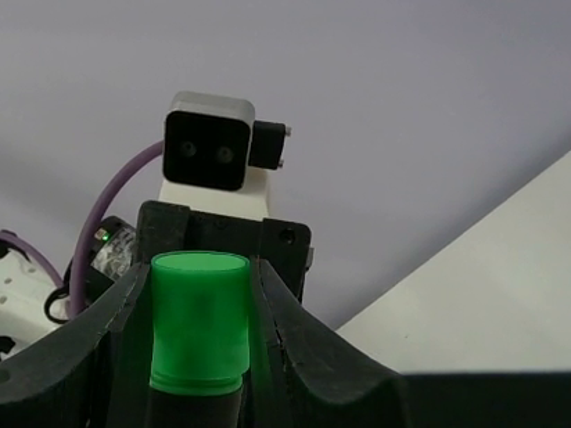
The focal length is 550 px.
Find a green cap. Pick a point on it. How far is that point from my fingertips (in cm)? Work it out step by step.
Where the fingertips would meet: at (202, 274), depth: about 14.9 cm
Green cap: at (201, 295), depth: about 13.2 cm
Ahead = object depth - fingertip depth = 13.2 - 14.9 = -1.7 cm
Right of the fingertips: about 0.0 cm
Down from the fingertips: about 0.3 cm
Total distance = sqrt(ahead^2 + right^2 + down^2) = sqrt((-1.7)^2 + 0.0^2 + 0.3^2) = 1.7 cm
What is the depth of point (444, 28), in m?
0.625
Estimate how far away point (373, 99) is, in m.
0.660
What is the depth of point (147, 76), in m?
0.651
